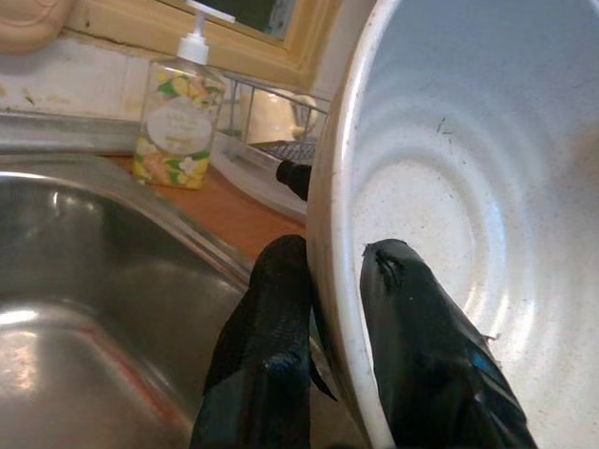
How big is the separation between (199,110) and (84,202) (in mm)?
136

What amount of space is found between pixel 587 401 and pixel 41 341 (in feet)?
1.328

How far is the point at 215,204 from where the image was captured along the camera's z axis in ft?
1.330

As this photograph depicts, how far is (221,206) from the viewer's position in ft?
1.340

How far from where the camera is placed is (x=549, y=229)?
15.4cm

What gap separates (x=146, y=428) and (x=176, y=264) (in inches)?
5.49

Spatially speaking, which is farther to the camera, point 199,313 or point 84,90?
point 84,90

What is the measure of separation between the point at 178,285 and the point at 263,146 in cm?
26.3

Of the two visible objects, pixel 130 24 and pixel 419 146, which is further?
pixel 130 24

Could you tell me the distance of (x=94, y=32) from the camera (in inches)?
15.75

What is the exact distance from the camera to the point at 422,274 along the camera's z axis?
7.6cm

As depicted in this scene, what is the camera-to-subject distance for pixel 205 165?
0.415m

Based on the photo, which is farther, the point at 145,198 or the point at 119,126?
the point at 119,126

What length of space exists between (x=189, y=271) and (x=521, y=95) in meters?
0.257

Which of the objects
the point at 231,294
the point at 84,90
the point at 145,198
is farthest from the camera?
the point at 84,90

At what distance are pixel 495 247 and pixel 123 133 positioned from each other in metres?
0.414

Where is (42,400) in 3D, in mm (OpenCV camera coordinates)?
(-210, 144, 314)

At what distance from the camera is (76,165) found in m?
0.364

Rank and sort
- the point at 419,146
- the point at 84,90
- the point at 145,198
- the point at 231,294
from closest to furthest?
1. the point at 419,146
2. the point at 231,294
3. the point at 145,198
4. the point at 84,90

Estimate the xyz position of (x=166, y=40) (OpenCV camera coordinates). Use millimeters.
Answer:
(-161, -222, 464)

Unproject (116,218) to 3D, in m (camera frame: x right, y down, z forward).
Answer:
(-0.161, -0.005, 0.339)

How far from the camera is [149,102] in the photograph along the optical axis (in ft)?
1.205

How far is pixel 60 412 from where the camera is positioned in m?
0.312
